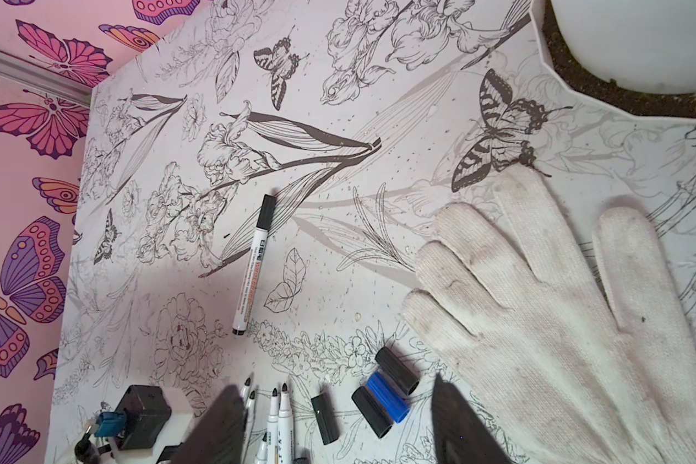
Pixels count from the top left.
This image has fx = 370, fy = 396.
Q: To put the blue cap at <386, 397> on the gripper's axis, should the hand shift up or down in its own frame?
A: down
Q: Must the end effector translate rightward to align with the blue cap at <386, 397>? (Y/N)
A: Y.
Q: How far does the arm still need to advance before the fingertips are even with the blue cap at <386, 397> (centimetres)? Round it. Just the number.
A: 12
